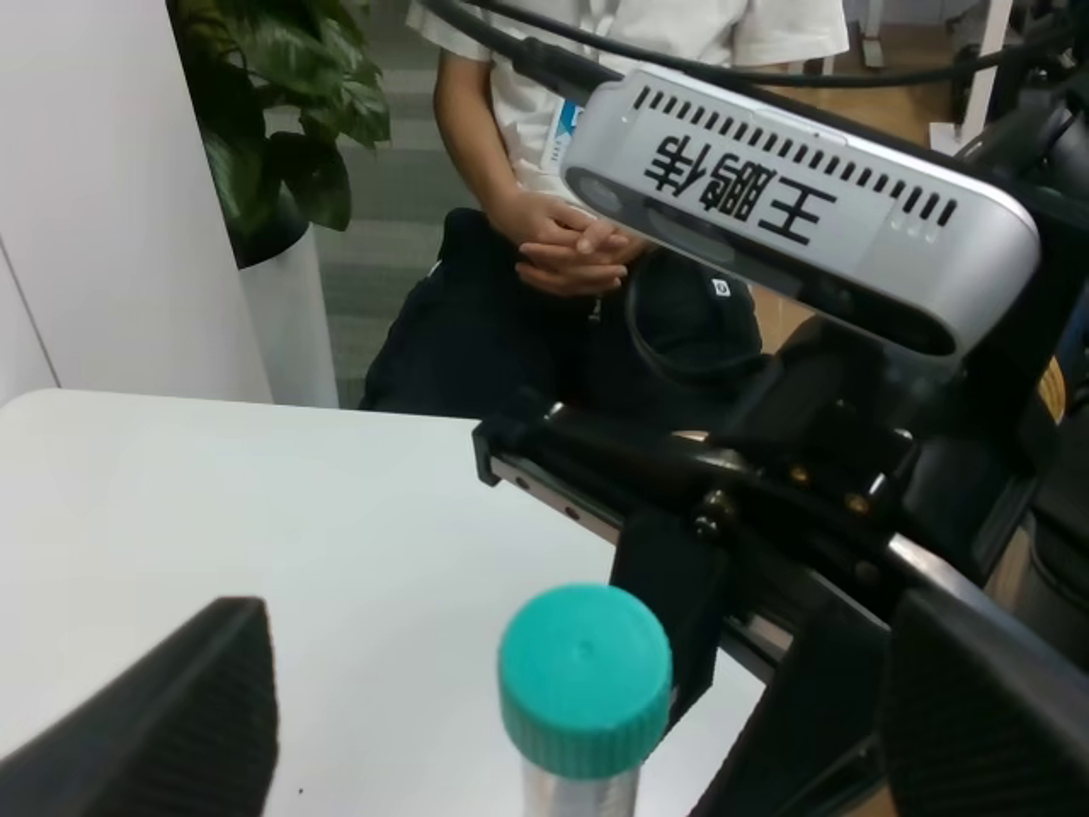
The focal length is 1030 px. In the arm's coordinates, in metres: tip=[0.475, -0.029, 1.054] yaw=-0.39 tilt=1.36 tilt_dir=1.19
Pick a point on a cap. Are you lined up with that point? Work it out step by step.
Cap: at (584, 676)
Going straight down, the gripper lands at: (582, 672)
Offset right in the picture ≈ 0.000 m
Offset up in the picture ≈ -0.001 m
Picture right, in the arm's axes = (cos(yaw), sin(yaw)) = (cos(-0.39), sin(-0.39)) = (0.925, -0.380)
Picture up, in the arm's axes = (-sin(yaw), cos(yaw)) = (0.380, 0.925)
Move = offset right * picture right + offset up * picture up = 0.000 * (0.925, -0.380) + (-0.001) * (0.380, 0.925) = (0.000, -0.001) m
Target = tip + move = (0.475, -0.029) + (0.000, -0.001) = (0.475, -0.030) m
Length of the move = sqrt(0.000^2 + (-0.001)^2) = 0.001 m
Lined up (within 0.02 m)? 0.001 < 0.02, so yes
